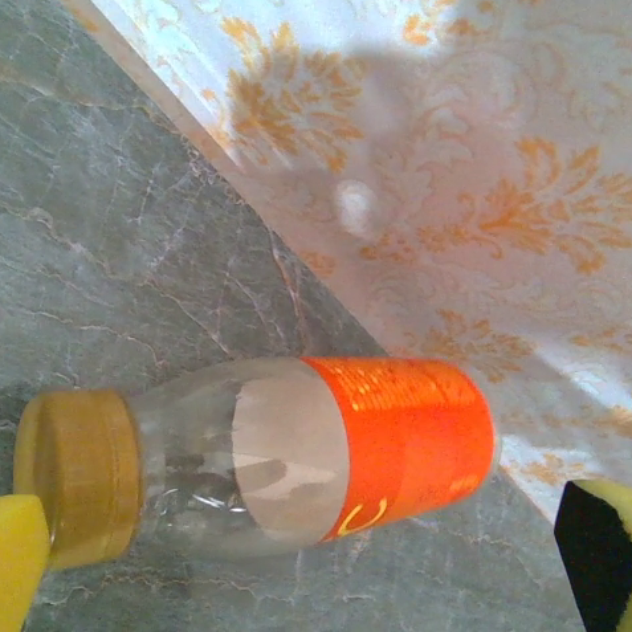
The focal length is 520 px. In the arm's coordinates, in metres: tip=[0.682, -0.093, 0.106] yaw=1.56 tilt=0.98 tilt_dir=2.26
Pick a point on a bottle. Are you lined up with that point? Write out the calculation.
Bottle: at (263, 456)
Going straight down, the gripper lands at: (167, 479)
Gap right in the image ≈ 0.021 m
Gap up in the image ≈ 0.004 m
Image right, in the arm's axes = (cos(yaw), sin(yaw)) = (cos(1.56), sin(1.56)) = (0.011, 1.000)
Image up, in the arm's axes = (-sin(yaw), cos(yaw)) = (-1.000, 0.011)
Move = gap right × image right + gap up × image up = 0.021 × (0.011, 1.000) + 0.004 × (-1.000, 0.011) = (-0.004, 0.021) m
Target = tip + move = (0.682, -0.093) + (-0.004, 0.021) = (0.678, -0.072) m
Distance to move = √((-0.004)² + 0.021²) = 0.021 m
Lined up (within 0.02 m)? 0.021 ≥ 0.02, so no
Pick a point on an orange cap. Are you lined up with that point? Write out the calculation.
Orange cap: at (77, 459)
Going straight down, the gripper lands at: (167, 479)
Gap right in the image ≈ -0.020 m
Gap up in the image ≈ 0.007 m
Image right, in the arm's axes = (cos(yaw), sin(yaw)) = (cos(1.56), sin(1.56)) = (0.011, 1.000)
Image up, in the arm's axes = (-sin(yaw), cos(yaw)) = (-1.000, 0.011)
Move = gap right × image right + gap up × image up = -0.020 × (0.011, 1.000) + 0.007 × (-1.000, 0.011) = (-0.007, -0.020) m
Target = tip + move = (0.682, -0.093) + (-0.007, -0.020) = (0.675, -0.113) m
Distance to move = √((-0.007)² + (-0.020)²) = 0.021 m
Lined up (within 0.02 m)? 0.021 ≥ 0.02, so no
